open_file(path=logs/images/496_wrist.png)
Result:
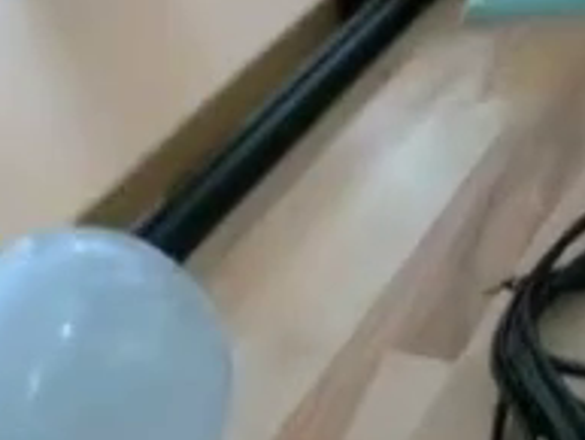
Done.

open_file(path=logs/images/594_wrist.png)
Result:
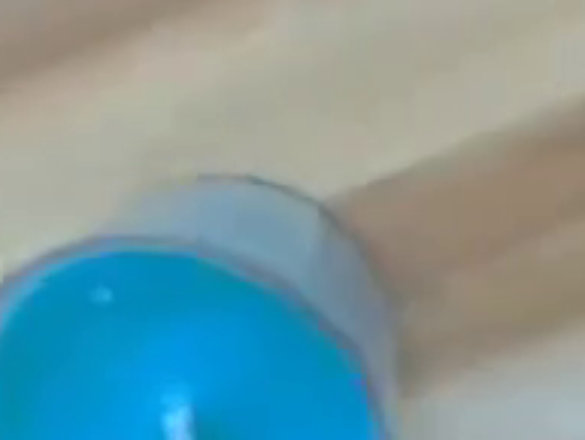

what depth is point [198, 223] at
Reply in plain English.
In this image, the depth of point [198, 223] is roughly 5.4 inches.
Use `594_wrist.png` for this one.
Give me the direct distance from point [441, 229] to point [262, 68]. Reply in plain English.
The actual distance between point [441, 229] and point [262, 68] is close to 1.2 inches.
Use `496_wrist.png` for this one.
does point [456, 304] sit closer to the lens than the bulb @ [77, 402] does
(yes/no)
no
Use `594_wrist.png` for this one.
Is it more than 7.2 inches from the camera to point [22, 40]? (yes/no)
no
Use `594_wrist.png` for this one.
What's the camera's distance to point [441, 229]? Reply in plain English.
The depth of point [441, 229] is 5.2 inches.
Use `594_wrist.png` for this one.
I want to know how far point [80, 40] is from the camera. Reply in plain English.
Point [80, 40] appears at a camera distance of 5.2 inches.
